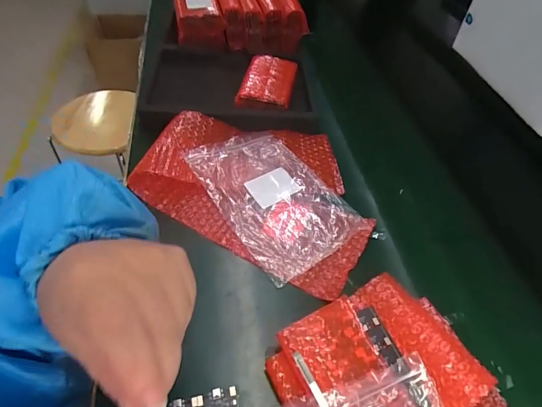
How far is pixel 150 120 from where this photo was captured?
55.4cm

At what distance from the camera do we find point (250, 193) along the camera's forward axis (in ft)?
1.622

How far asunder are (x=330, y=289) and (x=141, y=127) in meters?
0.386

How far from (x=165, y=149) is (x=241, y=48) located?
17.09 inches

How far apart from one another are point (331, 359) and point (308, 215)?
188 mm

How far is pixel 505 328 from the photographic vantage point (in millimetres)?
1097

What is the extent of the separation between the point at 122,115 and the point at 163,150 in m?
0.811

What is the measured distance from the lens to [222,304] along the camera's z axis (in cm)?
38.7

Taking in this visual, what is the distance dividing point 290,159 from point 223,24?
37.9 centimetres

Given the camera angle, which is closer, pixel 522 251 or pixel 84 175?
pixel 84 175

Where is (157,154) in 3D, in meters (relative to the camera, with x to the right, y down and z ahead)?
(-0.159, -0.069, 0.487)

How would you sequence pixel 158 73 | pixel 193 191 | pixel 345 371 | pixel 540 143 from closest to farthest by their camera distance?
pixel 345 371
pixel 193 191
pixel 158 73
pixel 540 143

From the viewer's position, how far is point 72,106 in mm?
1187

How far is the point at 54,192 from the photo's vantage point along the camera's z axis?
223 mm

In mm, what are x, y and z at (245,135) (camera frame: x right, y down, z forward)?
(-42, -110, 564)

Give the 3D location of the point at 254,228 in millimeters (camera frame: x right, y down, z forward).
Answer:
(-22, 33, 458)

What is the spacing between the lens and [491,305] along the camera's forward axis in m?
1.130

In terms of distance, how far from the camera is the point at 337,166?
1.805 ft

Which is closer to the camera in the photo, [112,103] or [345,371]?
[345,371]

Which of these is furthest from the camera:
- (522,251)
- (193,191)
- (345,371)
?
(522,251)

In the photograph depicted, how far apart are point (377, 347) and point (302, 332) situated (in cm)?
8.2

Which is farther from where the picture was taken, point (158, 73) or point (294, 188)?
point (158, 73)

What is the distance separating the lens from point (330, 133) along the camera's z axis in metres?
0.599
